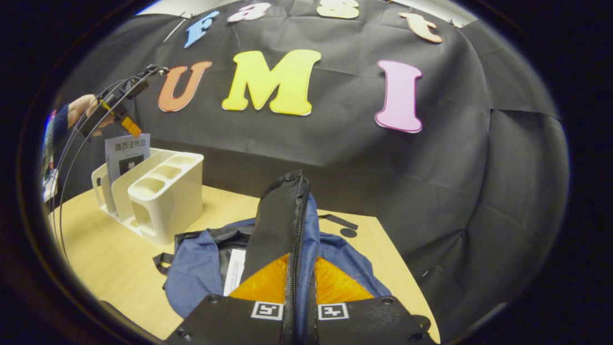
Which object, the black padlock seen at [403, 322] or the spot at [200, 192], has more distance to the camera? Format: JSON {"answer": null}
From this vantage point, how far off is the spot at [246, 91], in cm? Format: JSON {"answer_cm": 61.2}
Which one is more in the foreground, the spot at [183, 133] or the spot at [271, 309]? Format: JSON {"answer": "spot at [271, 309]"}
